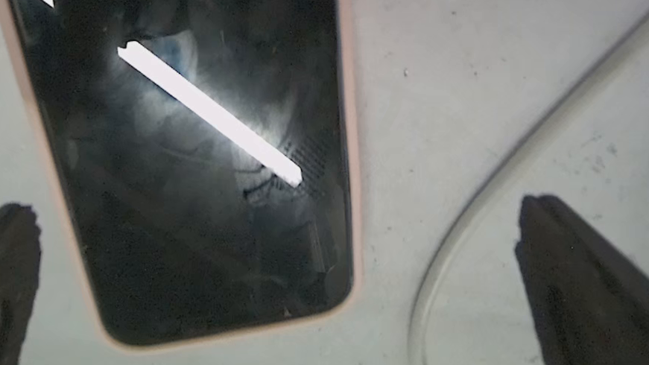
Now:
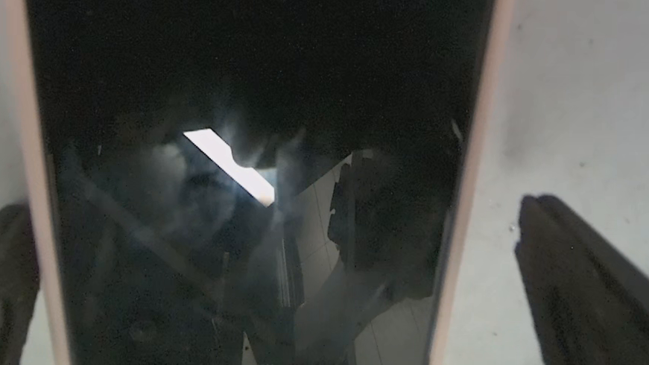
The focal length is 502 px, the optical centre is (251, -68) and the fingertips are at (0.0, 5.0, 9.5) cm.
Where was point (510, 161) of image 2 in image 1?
[390, 14]
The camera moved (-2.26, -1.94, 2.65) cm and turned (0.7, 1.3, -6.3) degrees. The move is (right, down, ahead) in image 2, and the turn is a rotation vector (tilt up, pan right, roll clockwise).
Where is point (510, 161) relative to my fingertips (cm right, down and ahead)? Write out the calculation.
Match in image 1: (390, 14)
Lens distortion: small
Corrected for the turn = (390, 14) rotated by (-0.7, -1.3, 6.3) degrees = (368, 34)
Shift in x = 368 - 510 = -142 px
Pixels from centre = 368 - 251 = 117 px
Depth = (focal length × move right - pixels from centre × move ahead) / shift = (502 × (-2.26) - 117 × 2.65) / (-142) = (-1134.52 - 310.05) / (-142) = -1444.57 / (-142) = 10.2 cm
Right of the camera ≈ 5.3 cm
Down from the camera ≈ 4.3 cm
Offset = (right, down, depth) - fingertips = (5.3, 4.3, 10.2) - (0.0, 5.0, 9.5) = (5.3, -0.7, 0.7) cm
If I closed now, would that point be between the fingertips? no
